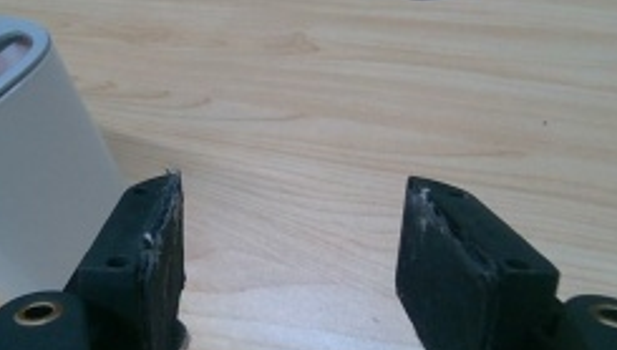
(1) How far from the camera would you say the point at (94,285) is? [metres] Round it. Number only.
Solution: 0.07
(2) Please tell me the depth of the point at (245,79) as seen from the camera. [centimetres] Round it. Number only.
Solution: 35
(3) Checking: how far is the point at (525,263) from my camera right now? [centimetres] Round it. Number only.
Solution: 8
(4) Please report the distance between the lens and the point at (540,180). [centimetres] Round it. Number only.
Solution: 25
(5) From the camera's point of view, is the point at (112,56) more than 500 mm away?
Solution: no
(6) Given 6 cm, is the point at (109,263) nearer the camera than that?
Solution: no
